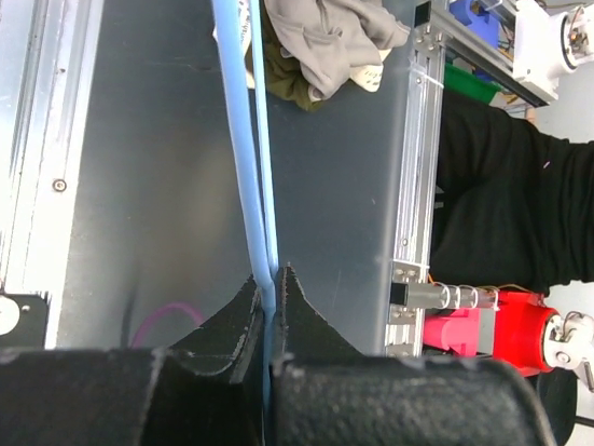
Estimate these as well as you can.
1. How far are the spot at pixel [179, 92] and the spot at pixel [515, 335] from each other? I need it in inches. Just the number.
26.1
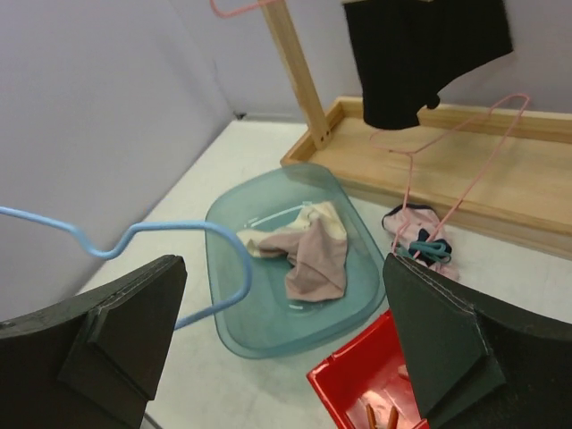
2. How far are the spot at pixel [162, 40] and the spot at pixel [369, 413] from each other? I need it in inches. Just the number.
35.4
